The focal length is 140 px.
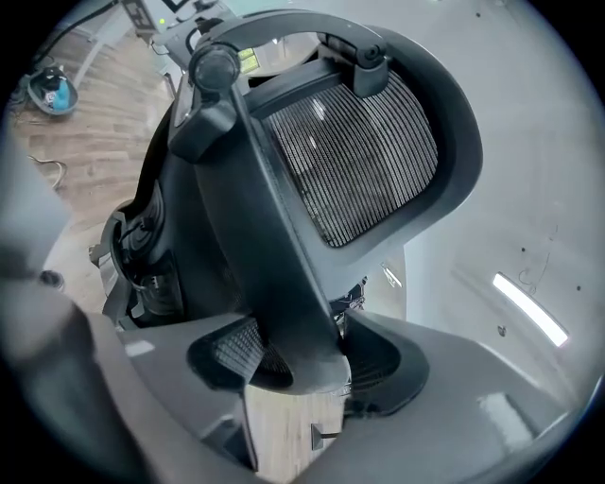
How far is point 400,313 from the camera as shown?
9.692 ft

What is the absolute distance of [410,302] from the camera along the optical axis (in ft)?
8.19
